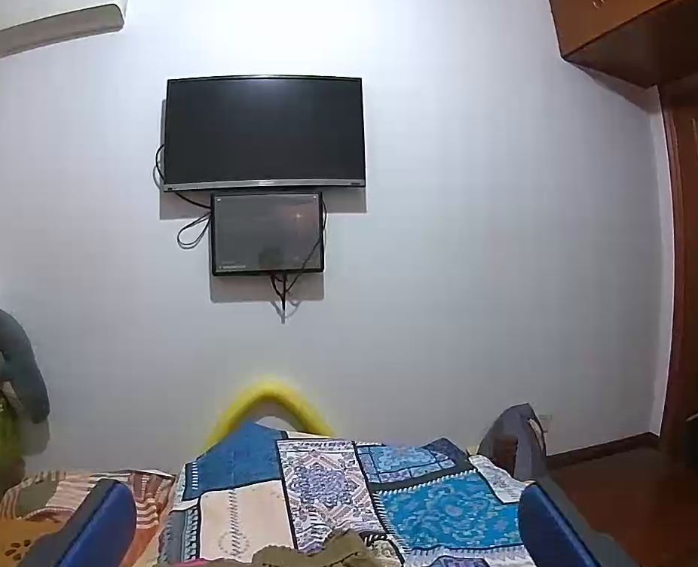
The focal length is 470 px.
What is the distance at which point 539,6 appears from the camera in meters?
1.963

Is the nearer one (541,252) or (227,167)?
(227,167)

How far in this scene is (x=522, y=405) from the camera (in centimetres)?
183.8

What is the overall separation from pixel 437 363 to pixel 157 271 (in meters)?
1.156

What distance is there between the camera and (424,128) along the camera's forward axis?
1.823 metres

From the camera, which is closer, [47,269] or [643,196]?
[47,269]

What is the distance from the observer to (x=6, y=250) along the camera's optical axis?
1.452 m

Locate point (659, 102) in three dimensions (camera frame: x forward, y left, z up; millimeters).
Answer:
(2070, -1757, 1103)

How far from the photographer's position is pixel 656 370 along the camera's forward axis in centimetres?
220.5

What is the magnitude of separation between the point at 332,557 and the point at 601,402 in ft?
6.659

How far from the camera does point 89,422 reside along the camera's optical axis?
1531 millimetres

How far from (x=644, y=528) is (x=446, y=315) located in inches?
48.97

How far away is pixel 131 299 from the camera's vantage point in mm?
1580

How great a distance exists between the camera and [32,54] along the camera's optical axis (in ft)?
4.764

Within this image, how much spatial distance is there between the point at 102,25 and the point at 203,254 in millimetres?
1105

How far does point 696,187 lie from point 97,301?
9.332 feet

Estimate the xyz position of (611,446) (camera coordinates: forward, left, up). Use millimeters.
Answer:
(2130, -1458, -838)

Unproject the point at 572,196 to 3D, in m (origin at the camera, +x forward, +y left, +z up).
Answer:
(2.010, -1.060, 0.442)

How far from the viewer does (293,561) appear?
1.954 ft

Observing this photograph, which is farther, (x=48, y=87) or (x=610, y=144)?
(x=610, y=144)

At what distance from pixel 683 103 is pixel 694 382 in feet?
4.906
